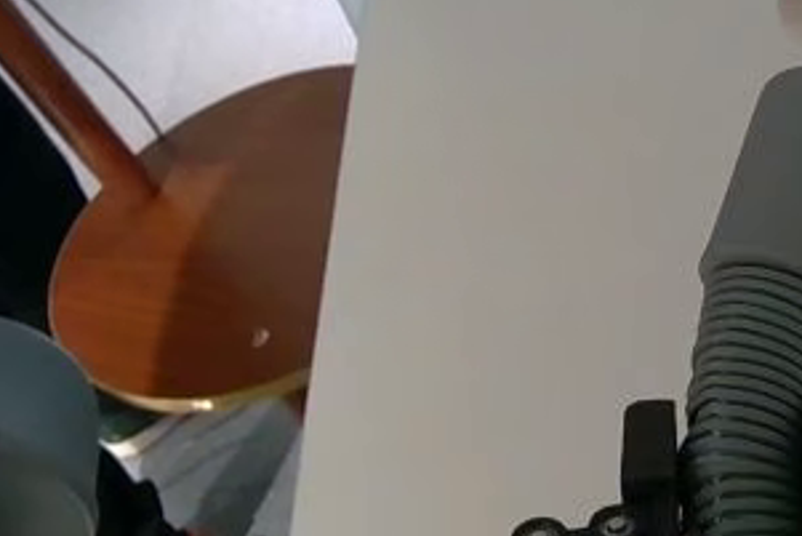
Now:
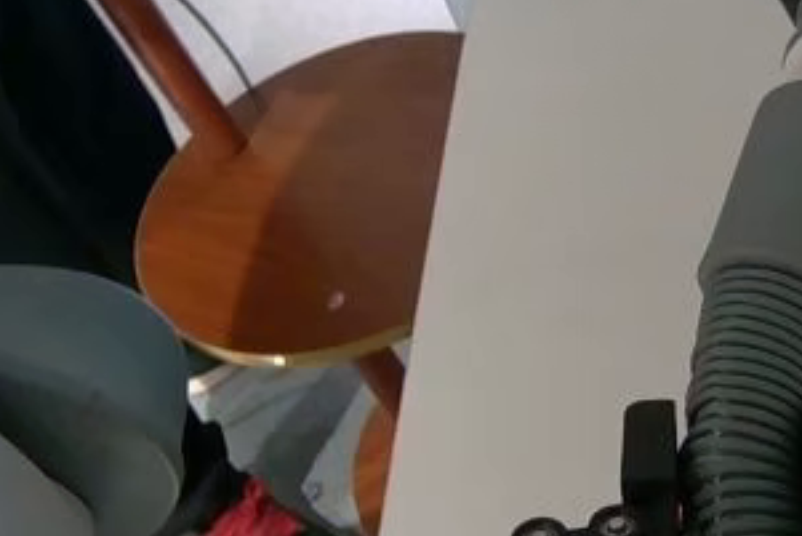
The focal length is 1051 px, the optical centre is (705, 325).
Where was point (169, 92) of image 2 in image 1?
[76, 144]
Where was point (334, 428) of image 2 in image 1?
[274, 476]
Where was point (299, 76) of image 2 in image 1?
[210, 119]
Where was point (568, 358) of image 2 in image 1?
[474, 345]
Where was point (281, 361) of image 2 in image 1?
[208, 405]
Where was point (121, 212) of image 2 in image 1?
[34, 270]
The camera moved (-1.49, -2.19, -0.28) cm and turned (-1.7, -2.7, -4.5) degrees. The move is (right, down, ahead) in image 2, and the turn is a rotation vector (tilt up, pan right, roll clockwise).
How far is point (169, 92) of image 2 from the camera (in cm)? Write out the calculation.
Match in image 1: (76, 144)
Lens distortion: too large to triangulate
Estimated depth: about 102.4 cm
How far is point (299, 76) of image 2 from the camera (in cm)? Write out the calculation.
Match in image 1: (210, 119)
Lens distortion: small
With the camera's turn undone = (210, 119) rotated by (1.7, 2.7, 4.5) degrees = (285, 55)
Shift in y = 55 - 76 = -21 px
Pixels from centre = 55 - 325 = -270 px
Depth = (focal length * move down - pixels from centre * move ahead) / shift = (1051 * (-2.19) - (-270) * (-0.28)) / (-21) = (-2301.69 - 75.6) / (-21) = -2377.29 / (-21) = 113.2 cm
